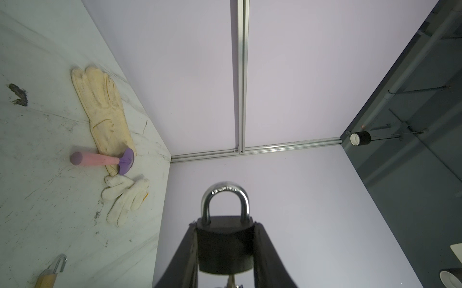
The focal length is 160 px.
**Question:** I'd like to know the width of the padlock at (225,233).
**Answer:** 3.2 cm

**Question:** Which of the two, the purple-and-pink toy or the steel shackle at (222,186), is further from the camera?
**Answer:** the purple-and-pink toy

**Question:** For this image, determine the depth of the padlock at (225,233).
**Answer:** 8.8 cm

